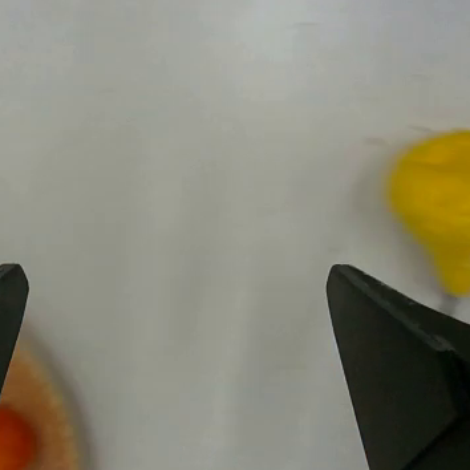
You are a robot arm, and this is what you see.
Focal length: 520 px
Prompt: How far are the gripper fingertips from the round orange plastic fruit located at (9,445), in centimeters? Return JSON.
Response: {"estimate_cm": 29.1}

